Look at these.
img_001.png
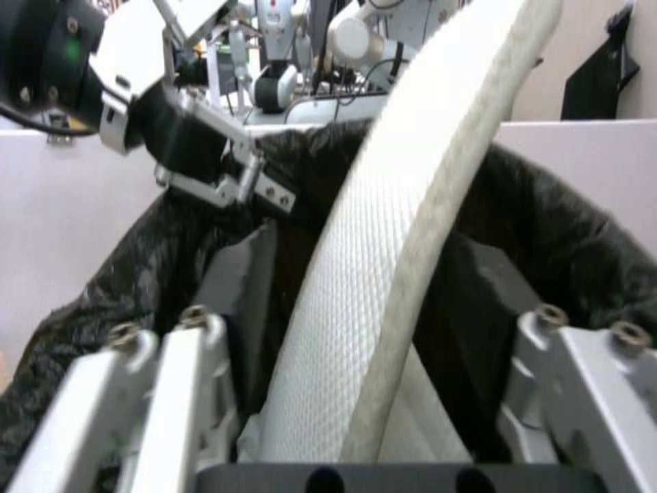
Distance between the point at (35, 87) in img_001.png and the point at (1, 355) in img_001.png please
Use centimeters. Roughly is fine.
Close to 69 cm.

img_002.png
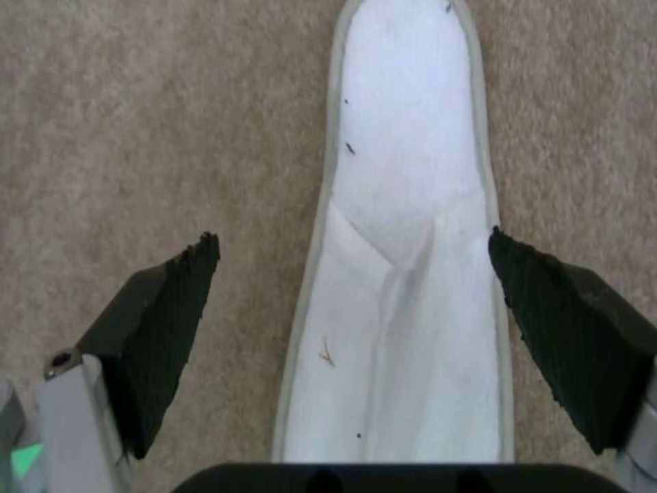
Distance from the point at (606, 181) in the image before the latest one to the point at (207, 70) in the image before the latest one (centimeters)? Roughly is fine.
Looks like 266 cm.

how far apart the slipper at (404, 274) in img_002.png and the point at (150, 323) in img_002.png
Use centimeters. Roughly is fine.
11 cm or so.

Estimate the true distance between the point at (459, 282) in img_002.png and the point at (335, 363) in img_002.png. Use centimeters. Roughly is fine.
Close to 6 cm.

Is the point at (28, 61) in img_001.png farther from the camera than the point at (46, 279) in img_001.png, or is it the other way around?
The point at (46, 279) in img_001.png.

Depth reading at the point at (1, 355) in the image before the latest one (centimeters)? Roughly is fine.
Maybe 63 cm.

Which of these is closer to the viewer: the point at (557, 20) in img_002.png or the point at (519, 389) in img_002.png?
The point at (519, 389) in img_002.png is closer.

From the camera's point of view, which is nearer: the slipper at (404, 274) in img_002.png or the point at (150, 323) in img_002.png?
The point at (150, 323) in img_002.png, it seems.

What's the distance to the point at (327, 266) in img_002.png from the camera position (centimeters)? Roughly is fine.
It's roughly 16 cm from the lens.

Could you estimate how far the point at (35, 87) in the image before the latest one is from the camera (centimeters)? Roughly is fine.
The depth is 18 cm.

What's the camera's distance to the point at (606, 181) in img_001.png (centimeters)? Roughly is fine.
Depth: 67 cm.

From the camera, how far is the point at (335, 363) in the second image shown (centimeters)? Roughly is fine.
Depth: 15 cm.

